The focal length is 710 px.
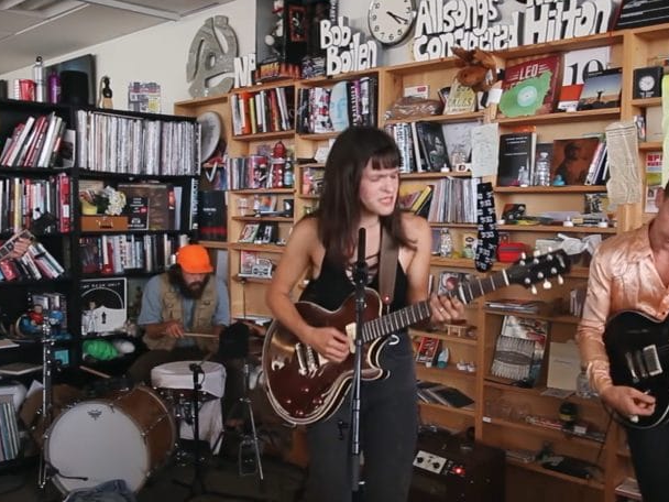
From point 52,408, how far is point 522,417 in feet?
7.82

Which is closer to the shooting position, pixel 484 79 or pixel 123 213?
pixel 484 79

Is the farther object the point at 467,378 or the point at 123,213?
the point at 123,213

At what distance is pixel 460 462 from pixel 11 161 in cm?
306

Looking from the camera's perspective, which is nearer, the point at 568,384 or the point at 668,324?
the point at 668,324

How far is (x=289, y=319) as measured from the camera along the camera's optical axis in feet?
7.03

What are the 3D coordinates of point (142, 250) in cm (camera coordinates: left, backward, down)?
(132, -480, 0)

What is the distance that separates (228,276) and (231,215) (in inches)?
16.4

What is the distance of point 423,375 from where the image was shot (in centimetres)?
387

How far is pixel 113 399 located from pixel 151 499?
61 centimetres

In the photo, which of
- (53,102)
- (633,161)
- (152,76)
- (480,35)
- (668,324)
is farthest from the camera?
(152,76)

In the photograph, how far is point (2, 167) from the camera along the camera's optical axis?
4.08 metres

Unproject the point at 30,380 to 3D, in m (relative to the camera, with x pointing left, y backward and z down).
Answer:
(1.79, -4.08, 0.76)

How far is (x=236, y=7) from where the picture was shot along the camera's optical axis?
4946 mm

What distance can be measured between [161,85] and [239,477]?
3217 mm

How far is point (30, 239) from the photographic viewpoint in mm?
3301

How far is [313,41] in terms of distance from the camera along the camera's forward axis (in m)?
4.33

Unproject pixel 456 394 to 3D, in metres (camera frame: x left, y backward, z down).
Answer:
(-0.63, -3.69, 0.74)

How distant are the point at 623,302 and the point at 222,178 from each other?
3.24 meters

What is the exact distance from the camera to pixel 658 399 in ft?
6.98

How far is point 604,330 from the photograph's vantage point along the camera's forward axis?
2281 mm

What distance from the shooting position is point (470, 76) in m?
3.44

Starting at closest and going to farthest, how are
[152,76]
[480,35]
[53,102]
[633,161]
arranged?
1. [633,161]
2. [480,35]
3. [53,102]
4. [152,76]
